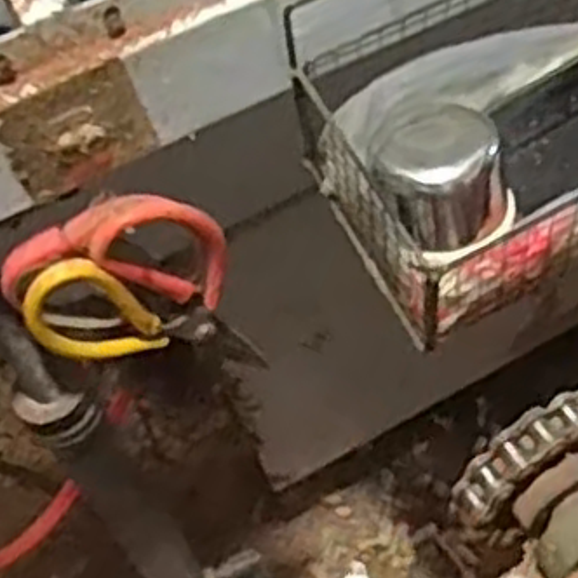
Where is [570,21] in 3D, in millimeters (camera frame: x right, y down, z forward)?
(161, -153, 594)

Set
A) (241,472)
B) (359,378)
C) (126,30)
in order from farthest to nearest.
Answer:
(241,472)
(359,378)
(126,30)

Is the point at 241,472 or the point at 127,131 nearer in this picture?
the point at 127,131

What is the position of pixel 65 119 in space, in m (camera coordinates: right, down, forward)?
(-0.099, -0.076, 0.484)

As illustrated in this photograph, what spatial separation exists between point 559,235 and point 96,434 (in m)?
0.356

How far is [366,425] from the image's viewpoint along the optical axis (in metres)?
1.120

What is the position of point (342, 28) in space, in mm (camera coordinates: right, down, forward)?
(25, -126, 510)

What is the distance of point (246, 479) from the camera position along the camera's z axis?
1284 mm

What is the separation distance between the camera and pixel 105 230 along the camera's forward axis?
0.522 metres

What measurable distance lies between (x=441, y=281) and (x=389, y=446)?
2.606 feet

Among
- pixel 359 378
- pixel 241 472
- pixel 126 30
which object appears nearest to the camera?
pixel 126 30

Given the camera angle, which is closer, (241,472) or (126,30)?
(126,30)

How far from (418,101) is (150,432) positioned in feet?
2.883

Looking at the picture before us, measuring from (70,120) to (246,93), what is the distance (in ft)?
0.283

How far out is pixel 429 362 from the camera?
108.0 centimetres

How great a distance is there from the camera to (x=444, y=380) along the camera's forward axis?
1126mm

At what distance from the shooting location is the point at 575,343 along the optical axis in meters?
1.228

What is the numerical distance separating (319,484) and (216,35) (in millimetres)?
859

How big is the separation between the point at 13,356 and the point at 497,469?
27.8 cm

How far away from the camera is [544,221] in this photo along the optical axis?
0.502 meters

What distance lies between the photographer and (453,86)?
0.569 metres

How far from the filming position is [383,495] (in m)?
1.257

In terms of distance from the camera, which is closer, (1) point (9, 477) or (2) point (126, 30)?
(2) point (126, 30)
